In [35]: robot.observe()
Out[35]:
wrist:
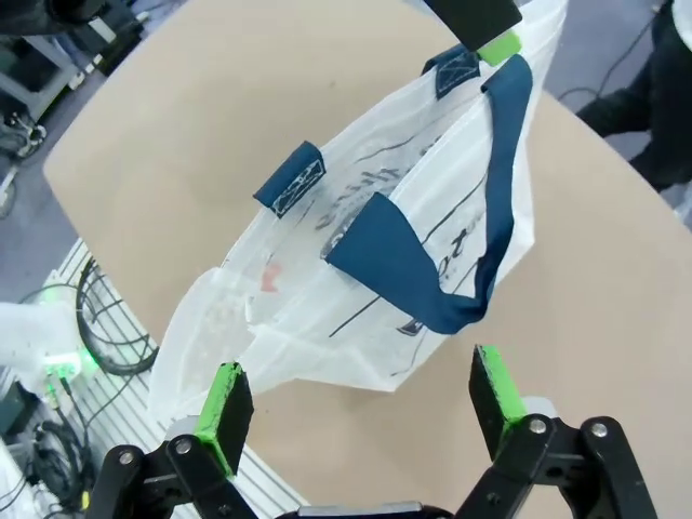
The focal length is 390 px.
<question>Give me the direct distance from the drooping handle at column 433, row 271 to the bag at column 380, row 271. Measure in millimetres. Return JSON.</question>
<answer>{"answer_mm": 51}</answer>
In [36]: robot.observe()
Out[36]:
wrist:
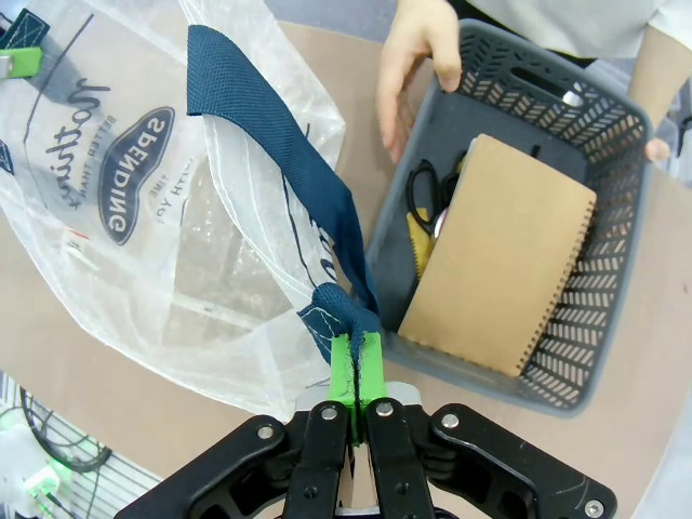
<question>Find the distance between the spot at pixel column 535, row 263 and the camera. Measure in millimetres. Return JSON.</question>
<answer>{"answer_mm": 385}</answer>
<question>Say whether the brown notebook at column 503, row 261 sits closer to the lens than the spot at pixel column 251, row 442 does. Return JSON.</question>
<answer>{"answer": false}</answer>
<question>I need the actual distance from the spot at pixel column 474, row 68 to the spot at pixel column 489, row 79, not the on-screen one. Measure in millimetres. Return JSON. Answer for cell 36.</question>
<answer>{"answer_mm": 22}</answer>
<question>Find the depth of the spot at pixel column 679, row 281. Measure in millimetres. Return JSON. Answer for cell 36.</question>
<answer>{"answer_mm": 395}</answer>
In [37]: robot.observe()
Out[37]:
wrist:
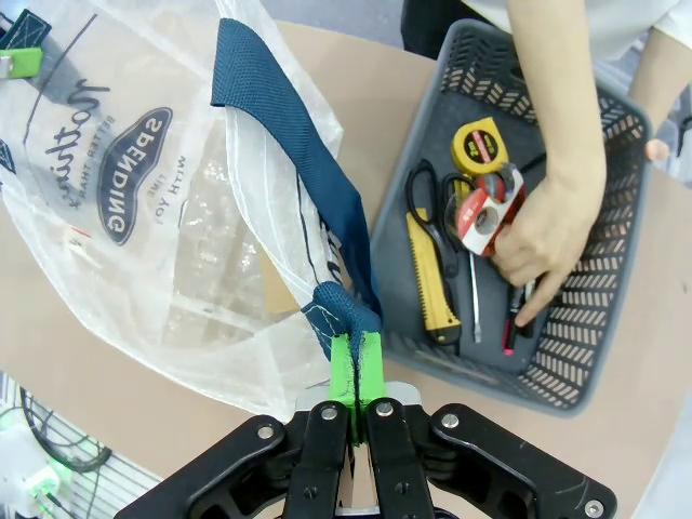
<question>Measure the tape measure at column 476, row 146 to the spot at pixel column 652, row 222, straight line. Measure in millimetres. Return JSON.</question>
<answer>{"answer_mm": 277}</answer>
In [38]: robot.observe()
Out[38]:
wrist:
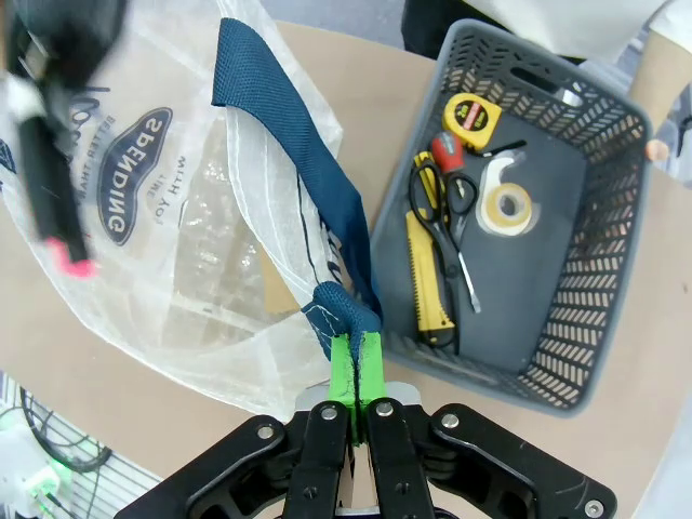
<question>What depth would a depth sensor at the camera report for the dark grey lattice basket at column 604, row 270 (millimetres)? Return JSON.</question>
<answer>{"answer_mm": 320}</answer>
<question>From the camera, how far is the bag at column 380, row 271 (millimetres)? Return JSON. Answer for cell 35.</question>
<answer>{"answer_mm": 185}</answer>
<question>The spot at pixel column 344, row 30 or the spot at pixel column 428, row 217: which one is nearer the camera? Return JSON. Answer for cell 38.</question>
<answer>{"answer": "spot at pixel column 428, row 217"}</answer>
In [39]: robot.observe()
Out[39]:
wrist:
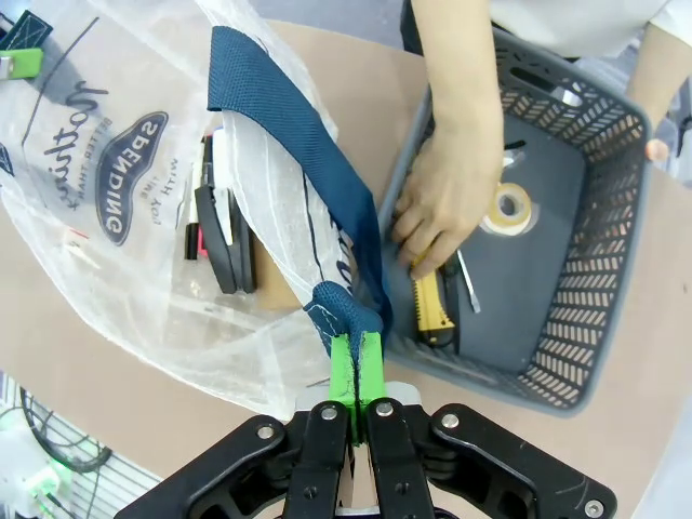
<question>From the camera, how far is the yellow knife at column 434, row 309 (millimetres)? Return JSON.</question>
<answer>{"answer_mm": 397}</answer>
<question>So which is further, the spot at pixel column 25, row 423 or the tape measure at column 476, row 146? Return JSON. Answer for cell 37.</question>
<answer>{"answer": "spot at pixel column 25, row 423"}</answer>
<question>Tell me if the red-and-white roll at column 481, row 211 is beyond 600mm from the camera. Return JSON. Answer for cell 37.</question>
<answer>{"answer": false}</answer>
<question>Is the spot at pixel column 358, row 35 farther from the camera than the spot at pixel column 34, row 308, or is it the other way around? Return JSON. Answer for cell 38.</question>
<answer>{"answer": "spot at pixel column 358, row 35"}</answer>
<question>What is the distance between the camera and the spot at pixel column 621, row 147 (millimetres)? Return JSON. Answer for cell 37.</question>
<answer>{"answer_mm": 332}</answer>
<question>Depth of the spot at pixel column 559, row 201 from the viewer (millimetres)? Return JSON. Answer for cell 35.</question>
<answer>{"answer_mm": 425}</answer>
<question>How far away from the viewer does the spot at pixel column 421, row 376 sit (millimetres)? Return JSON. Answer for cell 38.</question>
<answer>{"answer_mm": 403}</answer>
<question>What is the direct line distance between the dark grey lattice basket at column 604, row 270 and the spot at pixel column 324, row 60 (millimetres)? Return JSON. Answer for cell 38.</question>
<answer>{"answer_mm": 385}</answer>
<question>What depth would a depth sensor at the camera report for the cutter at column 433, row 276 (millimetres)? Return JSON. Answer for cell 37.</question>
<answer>{"answer_mm": 404}</answer>
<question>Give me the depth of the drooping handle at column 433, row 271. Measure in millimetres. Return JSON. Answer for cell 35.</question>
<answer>{"answer_mm": 223}</answer>
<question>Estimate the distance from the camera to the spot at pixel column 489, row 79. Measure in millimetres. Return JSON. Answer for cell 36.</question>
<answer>{"answer_mm": 370}</answer>
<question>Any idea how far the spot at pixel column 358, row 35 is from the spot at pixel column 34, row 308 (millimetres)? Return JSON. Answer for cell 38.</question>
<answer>{"answer_mm": 1391}</answer>
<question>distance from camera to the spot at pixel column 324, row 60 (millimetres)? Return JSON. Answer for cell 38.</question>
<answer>{"answer_mm": 425}</answer>
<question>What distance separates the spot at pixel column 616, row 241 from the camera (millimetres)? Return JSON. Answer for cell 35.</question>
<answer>{"answer_mm": 408}</answer>
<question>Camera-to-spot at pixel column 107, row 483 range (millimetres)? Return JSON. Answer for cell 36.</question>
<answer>{"answer_mm": 543}</answer>
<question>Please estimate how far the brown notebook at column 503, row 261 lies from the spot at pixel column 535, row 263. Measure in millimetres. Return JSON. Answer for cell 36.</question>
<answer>{"answer_mm": 37}</answer>
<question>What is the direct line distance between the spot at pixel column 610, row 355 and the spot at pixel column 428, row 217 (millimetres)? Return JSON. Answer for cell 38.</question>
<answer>{"answer_mm": 283}</answer>
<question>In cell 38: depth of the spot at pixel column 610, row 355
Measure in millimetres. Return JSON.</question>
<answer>{"answer_mm": 395}</answer>
